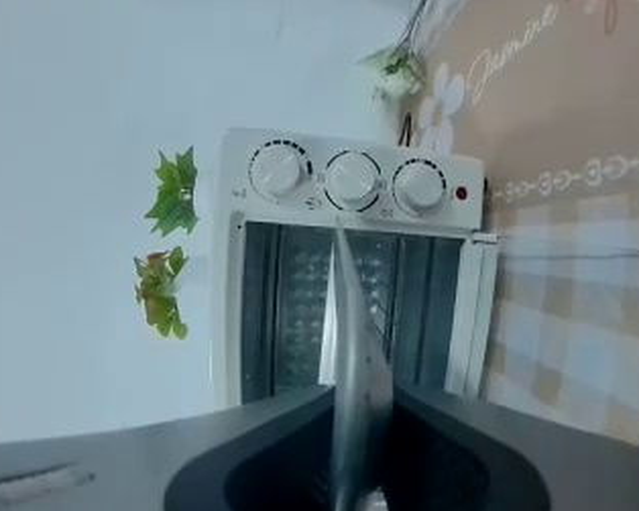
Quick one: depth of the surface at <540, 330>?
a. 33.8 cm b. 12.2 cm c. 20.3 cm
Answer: c
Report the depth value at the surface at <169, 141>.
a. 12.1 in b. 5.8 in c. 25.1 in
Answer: c
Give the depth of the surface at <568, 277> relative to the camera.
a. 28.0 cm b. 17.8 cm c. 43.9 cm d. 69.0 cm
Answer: b
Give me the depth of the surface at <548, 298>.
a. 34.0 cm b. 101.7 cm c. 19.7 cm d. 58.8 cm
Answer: c
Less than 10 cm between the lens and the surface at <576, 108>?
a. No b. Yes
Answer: a
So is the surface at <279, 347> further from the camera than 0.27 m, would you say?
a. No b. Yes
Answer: b
